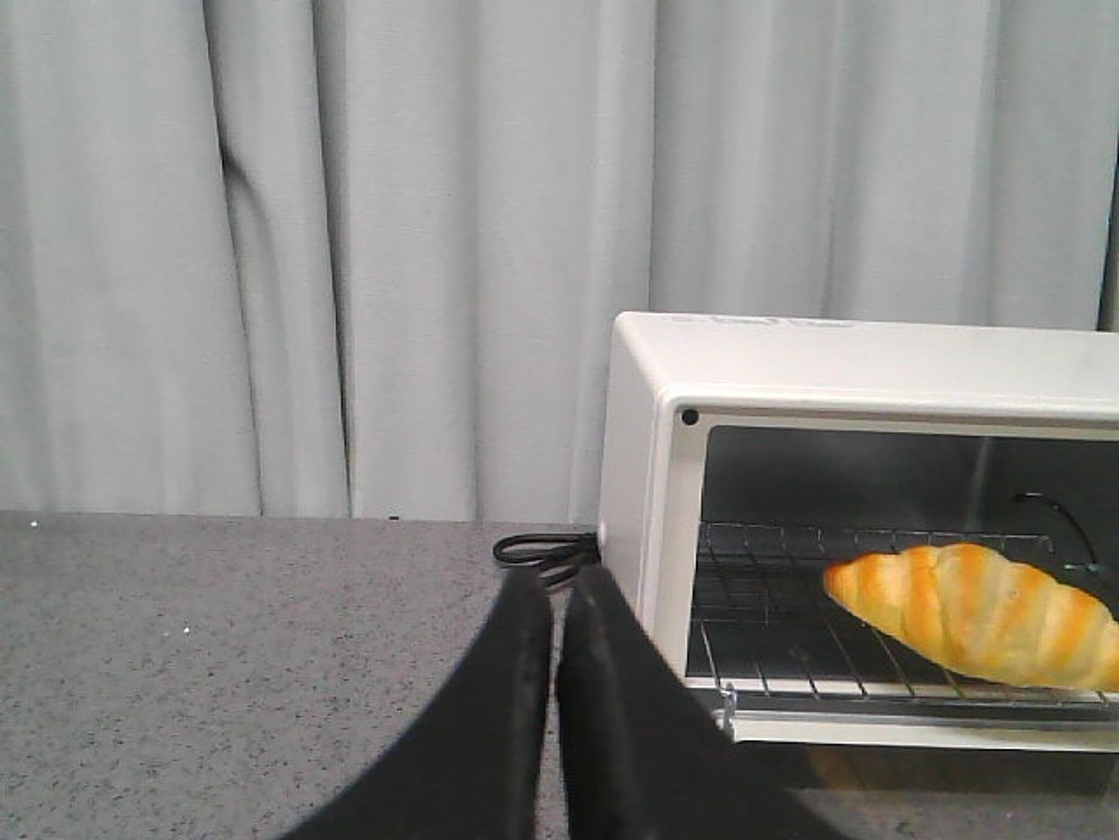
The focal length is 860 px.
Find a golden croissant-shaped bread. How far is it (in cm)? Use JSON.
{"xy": [988, 616], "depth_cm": 40.0}
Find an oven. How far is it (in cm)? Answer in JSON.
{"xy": [934, 410], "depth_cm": 39.9}
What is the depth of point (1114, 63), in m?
0.68
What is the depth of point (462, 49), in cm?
64.4
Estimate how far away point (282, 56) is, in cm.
62.3
